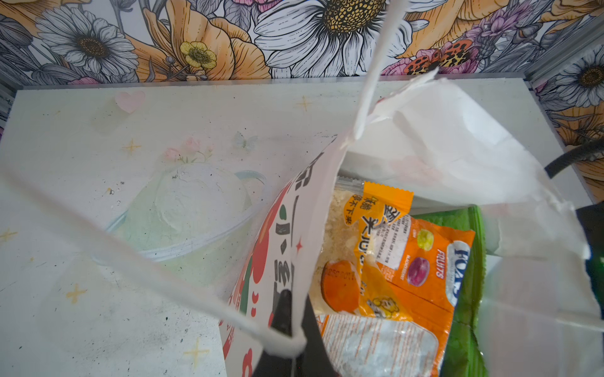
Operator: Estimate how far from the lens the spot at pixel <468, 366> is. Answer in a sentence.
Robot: Seen from the camera, the spot at pixel <468, 366> lies at a depth of 14.3 centimeters.
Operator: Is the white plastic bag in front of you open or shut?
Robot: The white plastic bag is open at the top.
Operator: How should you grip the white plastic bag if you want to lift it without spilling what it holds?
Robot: by its handles, keeping it upright
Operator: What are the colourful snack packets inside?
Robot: a white plastic bag
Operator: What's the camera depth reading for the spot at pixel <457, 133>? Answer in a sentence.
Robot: The distance between the lens and the spot at pixel <457, 133> is 11.7 centimeters.
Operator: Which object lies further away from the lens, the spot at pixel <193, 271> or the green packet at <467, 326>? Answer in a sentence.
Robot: Comparing how far the spot at pixel <193, 271> and the green packet at <467, 326> are from the camera, the farther is the spot at pixel <193, 271>.
